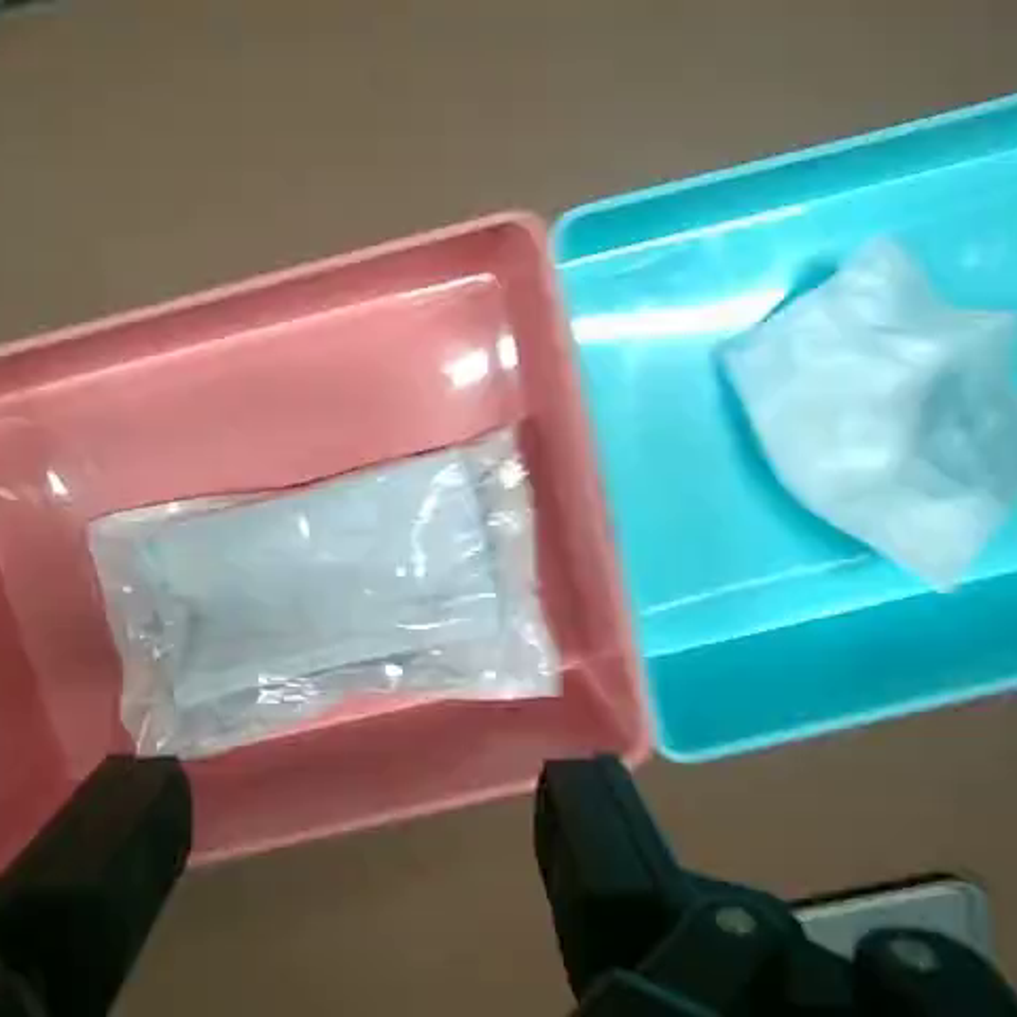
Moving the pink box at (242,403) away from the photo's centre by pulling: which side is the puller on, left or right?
left
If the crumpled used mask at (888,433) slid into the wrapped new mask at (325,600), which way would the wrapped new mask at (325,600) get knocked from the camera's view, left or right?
left
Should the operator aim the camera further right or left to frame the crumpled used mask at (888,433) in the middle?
right
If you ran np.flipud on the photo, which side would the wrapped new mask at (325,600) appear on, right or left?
left
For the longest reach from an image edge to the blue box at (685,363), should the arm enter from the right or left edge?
left
